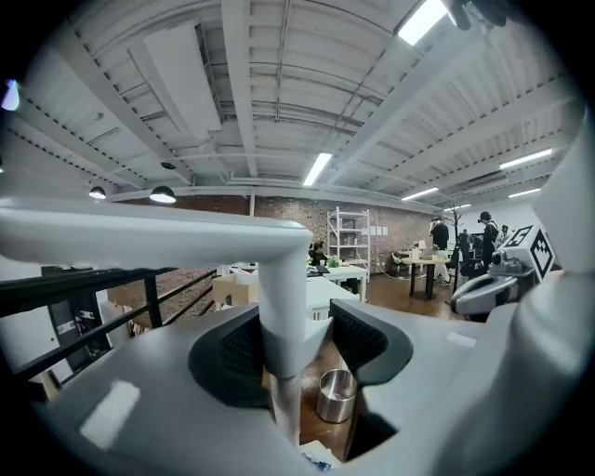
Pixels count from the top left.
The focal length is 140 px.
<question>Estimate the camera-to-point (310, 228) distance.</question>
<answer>around 13.1 feet</answer>
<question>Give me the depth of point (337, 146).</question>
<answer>around 8.4 feet</answer>
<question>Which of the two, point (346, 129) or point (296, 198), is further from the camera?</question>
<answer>point (296, 198)</answer>
